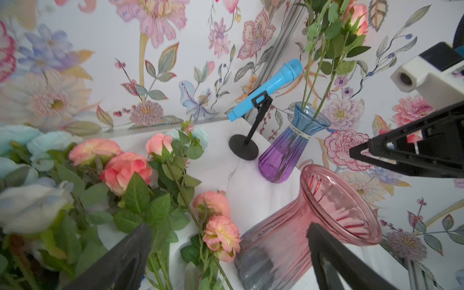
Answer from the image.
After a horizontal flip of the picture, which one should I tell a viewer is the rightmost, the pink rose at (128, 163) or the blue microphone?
The pink rose

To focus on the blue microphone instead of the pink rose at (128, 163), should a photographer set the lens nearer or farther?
Farther

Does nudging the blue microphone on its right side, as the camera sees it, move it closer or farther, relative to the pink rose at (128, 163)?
Closer

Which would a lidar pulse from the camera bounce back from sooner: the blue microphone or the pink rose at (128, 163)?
The pink rose

